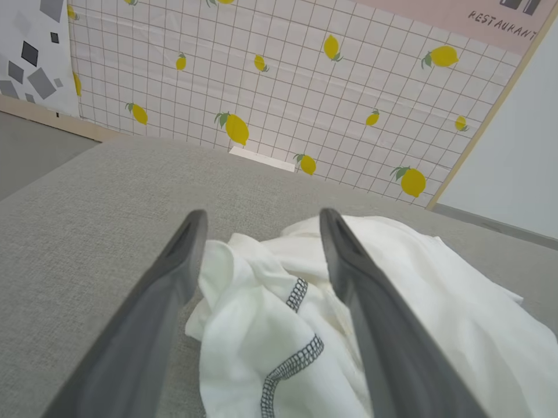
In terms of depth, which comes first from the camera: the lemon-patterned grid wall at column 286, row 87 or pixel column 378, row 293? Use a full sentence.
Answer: In the depth comparison of the lemon-patterned grid wall at column 286, row 87 and pixel column 378, row 293, the closer one is pixel column 378, row 293.
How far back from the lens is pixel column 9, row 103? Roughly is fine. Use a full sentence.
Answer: The estimated depth of pixel column 9, row 103 from the camera is 95 cm.
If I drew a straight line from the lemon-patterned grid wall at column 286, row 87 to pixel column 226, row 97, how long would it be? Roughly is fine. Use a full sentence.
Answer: The straight-line distance between the lemon-patterned grid wall at column 286, row 87 and pixel column 226, row 97 is 19 cm.
